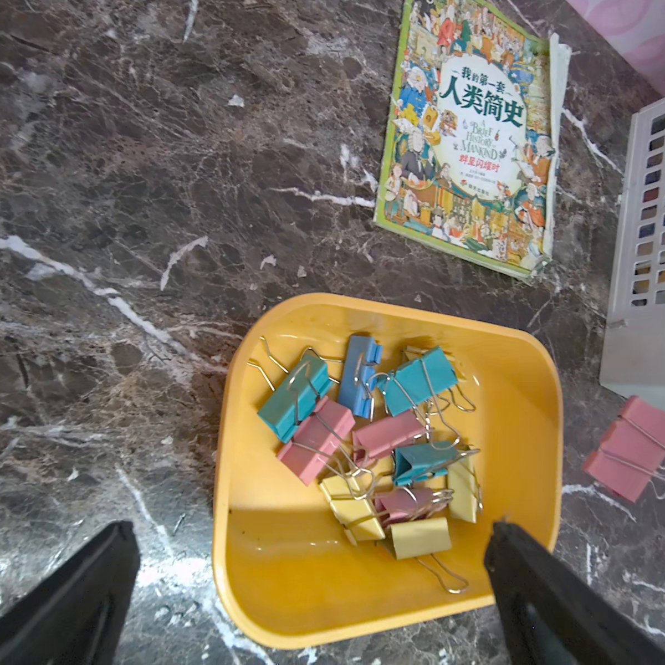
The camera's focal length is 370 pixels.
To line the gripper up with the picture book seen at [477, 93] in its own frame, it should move 149 millimeters to the right and 116 millimeters up.
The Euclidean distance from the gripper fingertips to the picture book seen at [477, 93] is 377 millimeters.
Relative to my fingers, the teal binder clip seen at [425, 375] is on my right.
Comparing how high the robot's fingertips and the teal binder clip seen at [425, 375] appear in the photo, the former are lower.
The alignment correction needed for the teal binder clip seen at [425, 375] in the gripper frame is 81 millimeters to the right and 58 millimeters down.
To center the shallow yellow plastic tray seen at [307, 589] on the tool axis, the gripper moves 2 millimeters to the left and 129 millimeters down.
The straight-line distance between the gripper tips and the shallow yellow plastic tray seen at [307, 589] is 144 millimeters.
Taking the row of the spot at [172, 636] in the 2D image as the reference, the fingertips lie above it.
